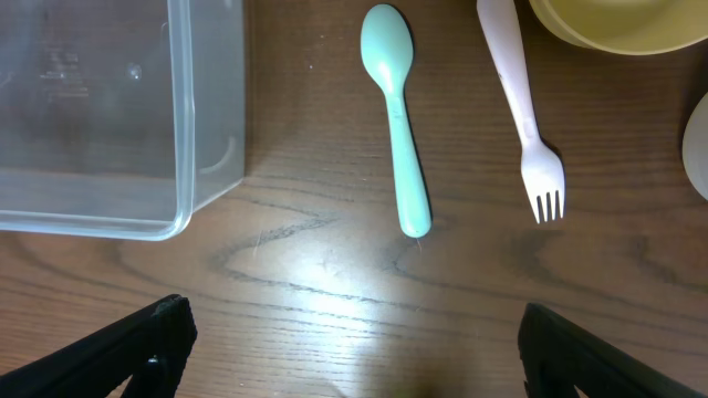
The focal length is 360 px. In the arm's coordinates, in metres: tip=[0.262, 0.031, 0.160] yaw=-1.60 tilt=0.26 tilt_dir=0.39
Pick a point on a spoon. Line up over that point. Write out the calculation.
Spoon: pixel (387, 42)
Where the gripper would land: (377, 201)
Gap right in the picture ≈ 0.005 m
Gap up in the picture ≈ 0.107 m
Picture right, in the arm's axes = (cos(yaw), sin(yaw)) = (cos(-1.60), sin(-1.60)) = (-0.029, -1.000)
Picture up, in the arm's axes = (-sin(yaw), cos(yaw)) = (1.000, -0.029)
Move = gap right * picture right + gap up * picture up = 0.005 * (-0.029, -1.000) + 0.107 * (1.000, -0.029) = (0.107, -0.008) m
Target = tip + move = (0.262, 0.031) + (0.107, -0.008) = (0.369, 0.023) m
Distance to move = sqrt(0.107^2 + (-0.008)^2) = 0.107 m
Lined up before moving (within 0.02 m)? 0.107 >= 0.02, so no
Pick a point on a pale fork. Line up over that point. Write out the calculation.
Pale fork: pixel (542, 166)
Where the gripper would land: (377, 201)
Gap right in the picture ≈ 0.108 m
Gap up in the picture ≈ 0.028 m
Picture right, in the arm's axes = (cos(yaw), sin(yaw)) = (cos(-1.60), sin(-1.60)) = (-0.029, -1.000)
Picture up, in the arm's axes = (-sin(yaw), cos(yaw)) = (1.000, -0.029)
Move = gap right * picture right + gap up * picture up = 0.108 * (-0.029, -1.000) + 0.028 * (1.000, -0.029) = (0.025, -0.109) m
Target = tip + move = (0.262, 0.031) + (0.025, -0.109) = (0.287, -0.078) m
Distance to move = sqrt(0.025^2 + (-0.109)^2) = 0.112 m
Lined up before moving (within 0.02 m)? 0.112 >= 0.02, so no
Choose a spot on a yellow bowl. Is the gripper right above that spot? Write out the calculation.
Yellow bowl: pixel (621, 27)
Where the gripper would land: (377, 201)
Gap right in the picture ≈ 0.148 m
Gap up in the picture ≈ 0.114 m
Picture right, in the arm's axes = (cos(yaw), sin(yaw)) = (cos(-1.60), sin(-1.60)) = (-0.029, -1.000)
Picture up, in the arm's axes = (-sin(yaw), cos(yaw)) = (1.000, -0.029)
Move = gap right * picture right + gap up * picture up = 0.148 * (-0.029, -1.000) + 0.114 * (1.000, -0.029) = (0.110, -0.151) m
Target = tip + move = (0.262, 0.031) + (0.110, -0.151) = (0.372, -0.120) m
Distance to move = sqrt(0.110^2 + (-0.151)^2) = 0.187 m
Lined up (within 0.02 m)? 0.187 >= 0.02, so no
